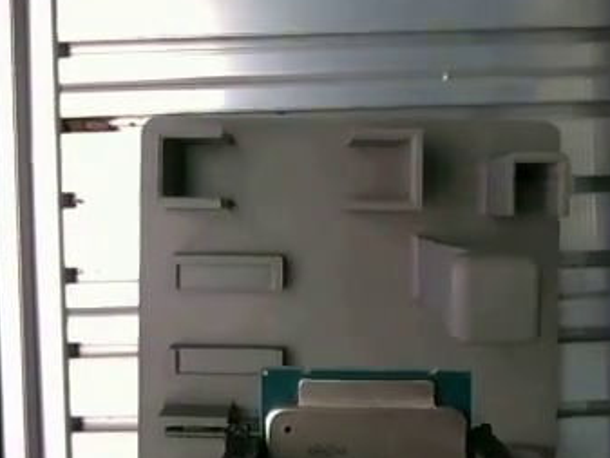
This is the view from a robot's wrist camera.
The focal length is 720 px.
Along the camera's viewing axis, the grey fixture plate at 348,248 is 37.2 cm out.
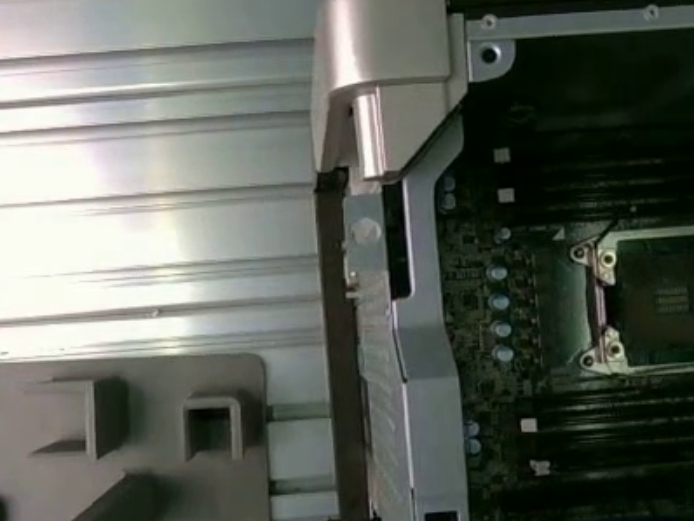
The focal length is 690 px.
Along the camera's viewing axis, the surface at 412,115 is 21.3 cm out.
